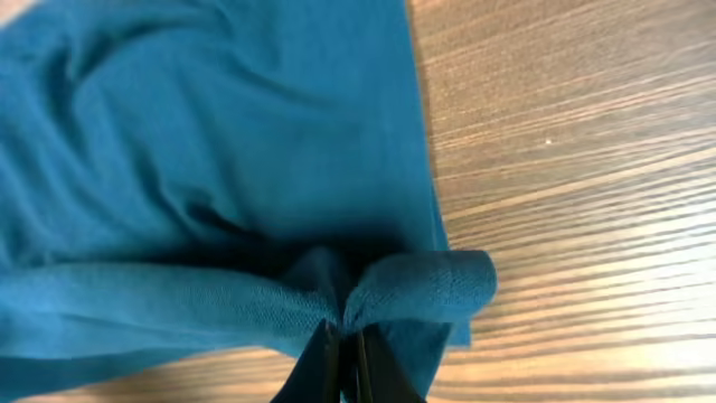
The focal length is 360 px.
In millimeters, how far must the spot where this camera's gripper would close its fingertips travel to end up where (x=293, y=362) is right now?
223

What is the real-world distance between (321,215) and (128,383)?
28.9cm

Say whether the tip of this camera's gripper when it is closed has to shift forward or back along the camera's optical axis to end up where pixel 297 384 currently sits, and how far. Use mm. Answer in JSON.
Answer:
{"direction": "back", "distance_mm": 35}

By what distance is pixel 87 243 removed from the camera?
0.32 metres

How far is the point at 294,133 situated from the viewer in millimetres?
247

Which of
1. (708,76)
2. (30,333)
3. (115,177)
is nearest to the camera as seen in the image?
(708,76)

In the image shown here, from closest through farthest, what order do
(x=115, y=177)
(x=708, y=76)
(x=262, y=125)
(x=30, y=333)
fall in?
(x=708, y=76) → (x=262, y=125) → (x=115, y=177) → (x=30, y=333)

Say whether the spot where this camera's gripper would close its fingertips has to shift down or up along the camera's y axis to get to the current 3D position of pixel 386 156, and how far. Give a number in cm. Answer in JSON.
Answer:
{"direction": "up", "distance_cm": 6.3}

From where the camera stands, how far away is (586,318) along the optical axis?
21.8 centimetres

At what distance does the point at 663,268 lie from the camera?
0.655 feet

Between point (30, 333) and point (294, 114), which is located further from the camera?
point (30, 333)

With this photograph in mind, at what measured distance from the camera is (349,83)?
8.95 inches

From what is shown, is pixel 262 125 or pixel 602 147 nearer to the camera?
pixel 602 147

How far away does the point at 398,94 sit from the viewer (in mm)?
222

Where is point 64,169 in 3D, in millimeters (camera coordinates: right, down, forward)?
(-252, -27, 312)

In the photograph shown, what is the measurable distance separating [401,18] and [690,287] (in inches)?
8.70

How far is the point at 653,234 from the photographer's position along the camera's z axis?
0.20 m

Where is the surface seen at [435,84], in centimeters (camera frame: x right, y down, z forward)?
(4.8, -6.9, 21.4)

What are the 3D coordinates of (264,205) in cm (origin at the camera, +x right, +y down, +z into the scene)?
(-6.5, 0.3, 26.4)

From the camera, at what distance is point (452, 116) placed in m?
0.22

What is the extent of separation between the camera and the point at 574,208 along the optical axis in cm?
20.7

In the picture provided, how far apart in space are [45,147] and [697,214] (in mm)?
468

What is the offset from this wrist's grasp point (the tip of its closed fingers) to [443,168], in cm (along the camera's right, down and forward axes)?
(5.5, -5.5, 12.9)

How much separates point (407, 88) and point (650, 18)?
0.405 feet

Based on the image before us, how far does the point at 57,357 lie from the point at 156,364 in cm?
8.4

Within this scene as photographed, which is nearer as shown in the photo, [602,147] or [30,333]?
[602,147]

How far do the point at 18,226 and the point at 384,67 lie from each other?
0.38 m
